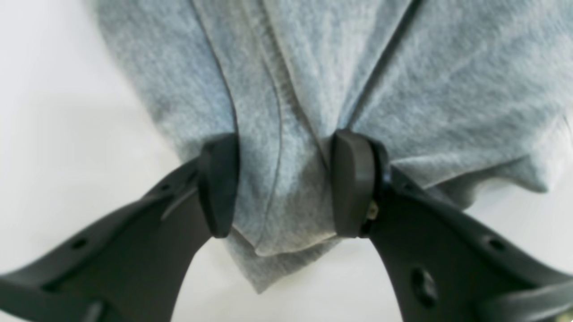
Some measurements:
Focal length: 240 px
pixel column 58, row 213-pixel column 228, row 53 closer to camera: pixel column 228, row 53
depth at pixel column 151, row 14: 9.7 cm
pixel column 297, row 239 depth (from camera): 10.9 cm
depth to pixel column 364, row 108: 10.2 cm
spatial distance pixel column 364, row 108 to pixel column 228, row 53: 6.2 cm
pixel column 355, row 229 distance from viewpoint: 9.0 cm
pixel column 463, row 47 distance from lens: 9.3 cm
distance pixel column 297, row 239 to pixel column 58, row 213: 13.9 cm
